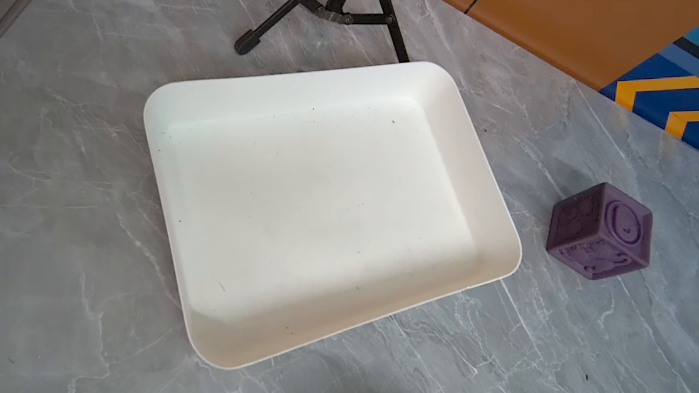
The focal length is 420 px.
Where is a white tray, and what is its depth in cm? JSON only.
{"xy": [335, 210], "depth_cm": 35.0}
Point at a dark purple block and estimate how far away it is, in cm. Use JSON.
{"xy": [598, 239], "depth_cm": 36.3}
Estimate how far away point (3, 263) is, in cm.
27.0
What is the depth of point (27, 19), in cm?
32.7
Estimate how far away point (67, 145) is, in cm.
30.6
